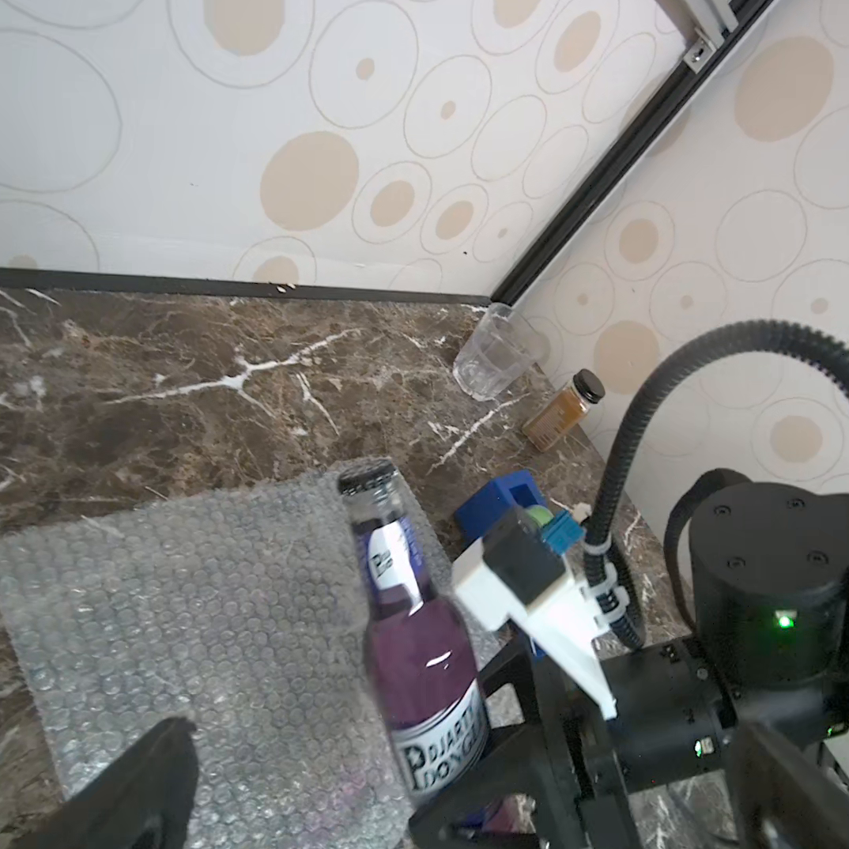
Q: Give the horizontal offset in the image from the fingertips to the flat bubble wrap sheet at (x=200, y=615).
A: Left 16.6cm
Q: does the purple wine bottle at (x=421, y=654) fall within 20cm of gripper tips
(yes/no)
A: Yes
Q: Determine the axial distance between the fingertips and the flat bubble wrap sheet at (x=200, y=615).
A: 19.6cm
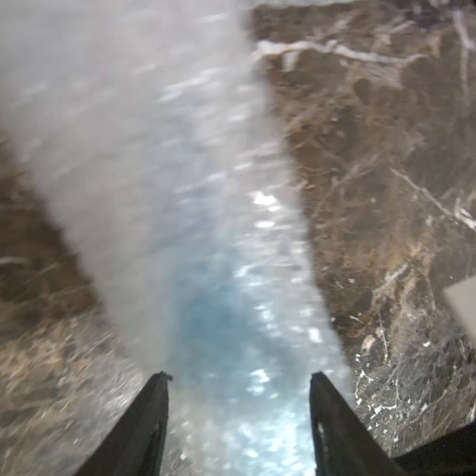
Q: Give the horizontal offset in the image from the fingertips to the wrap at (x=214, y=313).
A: Left 1.3cm
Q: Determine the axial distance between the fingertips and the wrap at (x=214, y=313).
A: 5.5cm
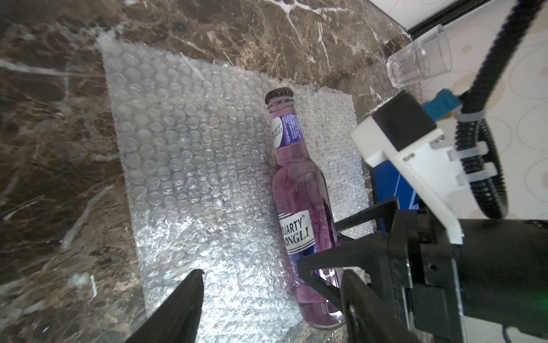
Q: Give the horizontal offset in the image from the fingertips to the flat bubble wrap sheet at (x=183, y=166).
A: Left 7.2cm
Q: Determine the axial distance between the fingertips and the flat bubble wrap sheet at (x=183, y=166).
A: 8.0cm
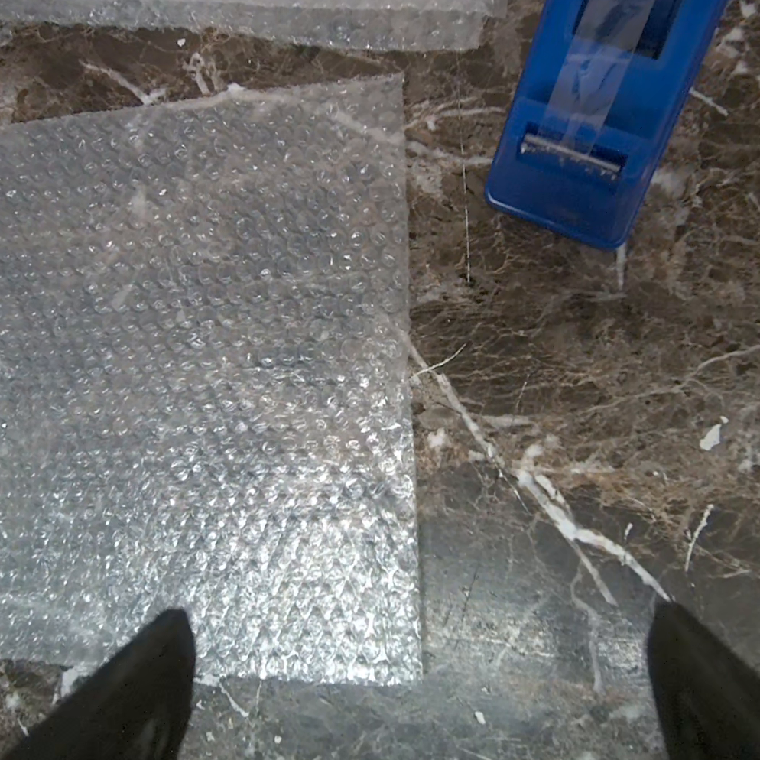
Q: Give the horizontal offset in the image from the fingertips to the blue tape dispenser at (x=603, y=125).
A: Right 5.6cm
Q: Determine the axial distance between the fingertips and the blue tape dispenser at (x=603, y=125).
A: 10.9cm
